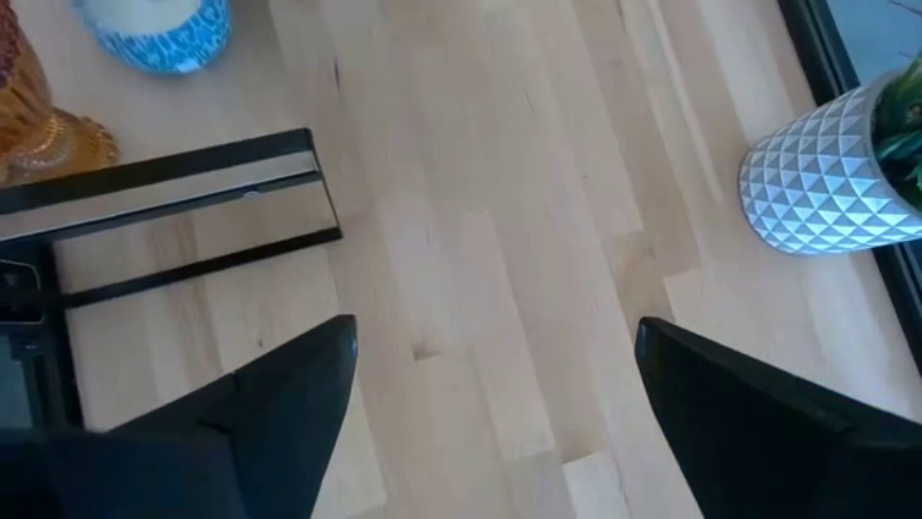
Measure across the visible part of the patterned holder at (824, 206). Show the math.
Actual size ≈ 12.2 cm
Opposite edges: (812, 112), (840, 250)
Apparent size = sqrt((840 - 812)^2 + (250 - 112)^2) = 141 px
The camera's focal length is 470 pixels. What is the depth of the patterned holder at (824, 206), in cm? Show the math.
Distance = focal length * actual size / apparent size = 470 * 12.2 / 141 = 40.7 cm
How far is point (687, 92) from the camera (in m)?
0.465
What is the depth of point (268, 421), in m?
0.067
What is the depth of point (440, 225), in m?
0.397
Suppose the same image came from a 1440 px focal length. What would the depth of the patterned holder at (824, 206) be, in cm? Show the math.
Distance = focal length * actual size / apparent size = 1440 * 12.2 / 141 = 124.6 cm
